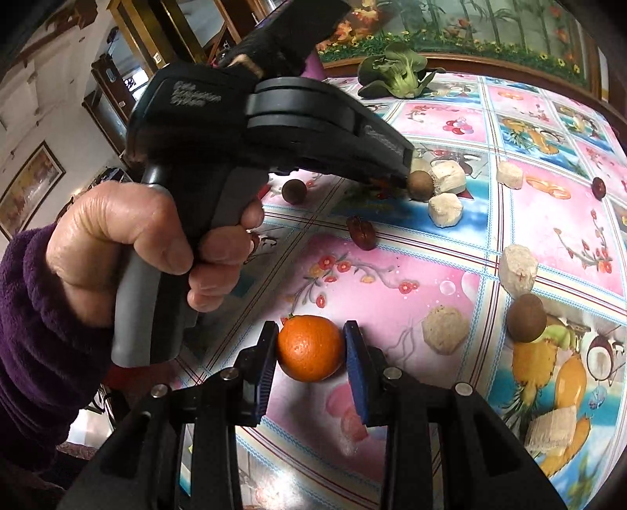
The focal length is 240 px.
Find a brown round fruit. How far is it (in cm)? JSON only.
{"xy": [294, 190], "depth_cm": 20.6}
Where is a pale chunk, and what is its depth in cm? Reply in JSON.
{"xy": [445, 208], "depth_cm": 14.1}
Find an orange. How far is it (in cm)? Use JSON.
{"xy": [310, 344], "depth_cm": 10.2}
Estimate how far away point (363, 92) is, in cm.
33.2
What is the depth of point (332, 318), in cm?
13.8
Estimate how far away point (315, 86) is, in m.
0.06
